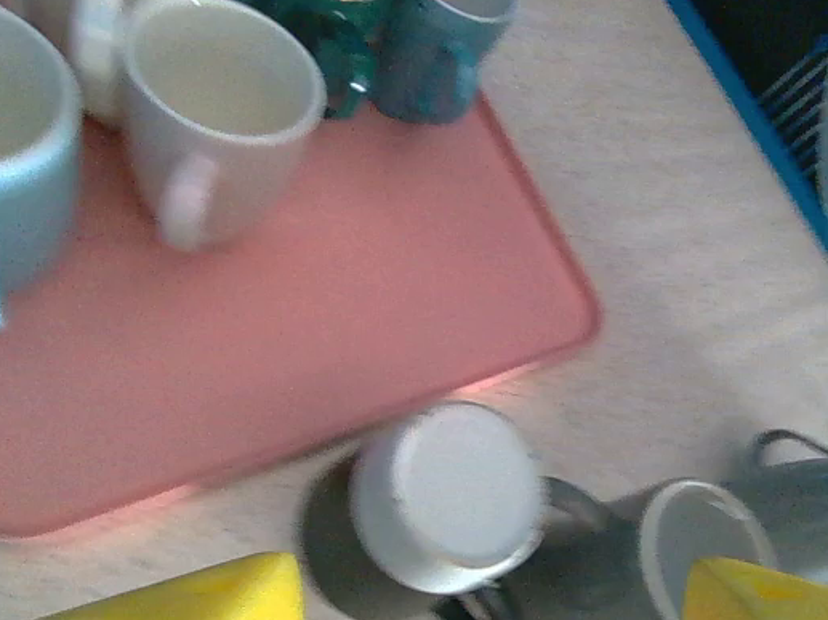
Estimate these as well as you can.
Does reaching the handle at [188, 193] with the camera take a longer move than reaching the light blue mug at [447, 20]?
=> No.
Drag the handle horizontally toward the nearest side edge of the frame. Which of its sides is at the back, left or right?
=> Right.
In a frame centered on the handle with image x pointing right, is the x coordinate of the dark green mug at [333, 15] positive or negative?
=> Positive.
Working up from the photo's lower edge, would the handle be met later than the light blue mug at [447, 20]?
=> No.
